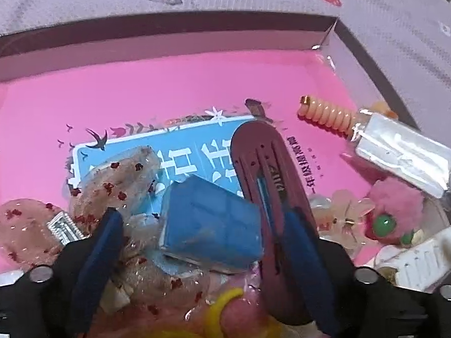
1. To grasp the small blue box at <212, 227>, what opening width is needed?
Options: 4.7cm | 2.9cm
4.7cm
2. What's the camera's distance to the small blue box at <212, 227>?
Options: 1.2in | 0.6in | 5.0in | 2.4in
5.0in
